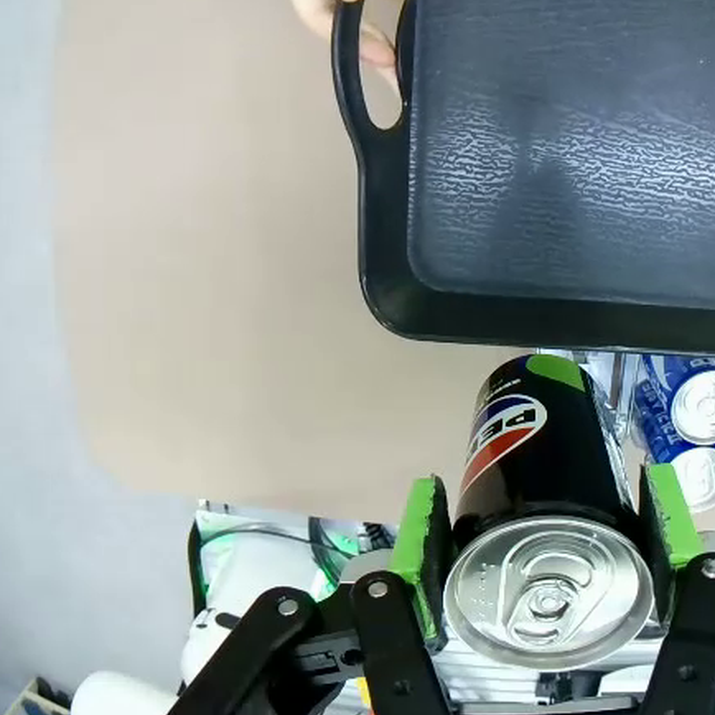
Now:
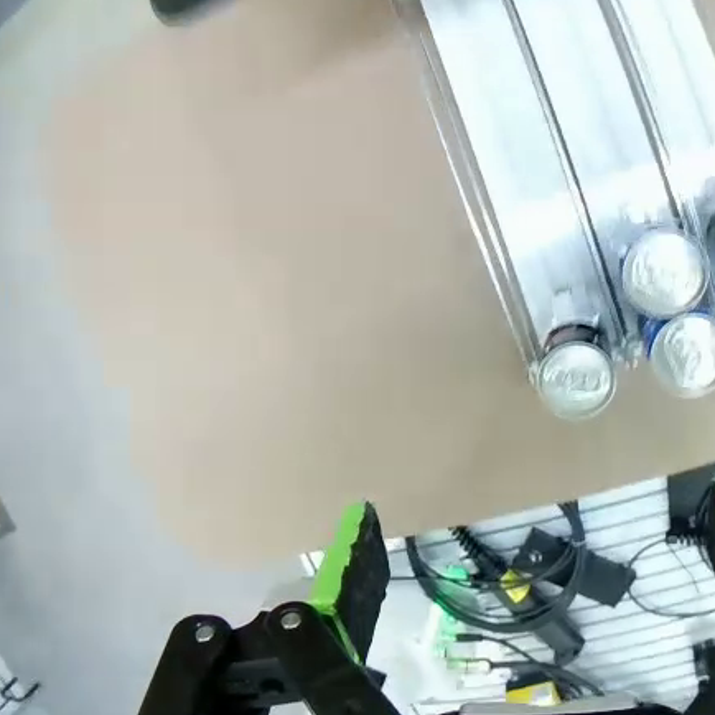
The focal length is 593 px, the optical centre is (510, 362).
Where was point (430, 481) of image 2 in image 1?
[378, 476]
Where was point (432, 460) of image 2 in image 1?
[388, 458]
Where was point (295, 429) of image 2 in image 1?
[257, 383]
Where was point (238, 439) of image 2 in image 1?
[190, 371]
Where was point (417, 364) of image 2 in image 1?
[409, 367]
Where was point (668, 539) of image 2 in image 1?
hidden
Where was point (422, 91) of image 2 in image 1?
hidden
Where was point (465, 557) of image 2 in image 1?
[362, 535]
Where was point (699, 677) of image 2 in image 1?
[538, 697]
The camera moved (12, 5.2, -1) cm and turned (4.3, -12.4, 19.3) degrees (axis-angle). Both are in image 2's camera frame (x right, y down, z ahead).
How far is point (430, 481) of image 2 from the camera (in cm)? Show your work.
Match in image 1: (378, 476)
Lens distortion: small
With the camera's turn undone = (378, 476) rotated by (-4.3, 12.4, -19.3) degrees = (557, 536)
Disparity in x = 557 - 430 = 127 px
Pixels from centre = 557 - 510 = 47 px
Depth = (focal length * move right - pixels from centre * move ahead) / disparity = (593 * 12 - 47 * (-1)) / 127 = (7116 - (-47)) / 127 = 7163 / 127 = 56.4 cm
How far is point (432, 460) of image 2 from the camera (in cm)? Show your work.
Match in image 1: (388, 458)
Lens distortion: small
With the camera's turn undone = (388, 458) rotated by (-4.3, 12.4, -19.3) degrees = (561, 516)
Disparity in x = 561 - 432 = 129 px
Pixels from centre = 561 - 510 = 51 px
Depth = (focal length * move right - pixels from centre * move ahead) / disparity = (593 * 12 - 51 * (-1)) / 129 = (7116 - (-51)) / 129 = 7167 / 129 = 55.6 cm
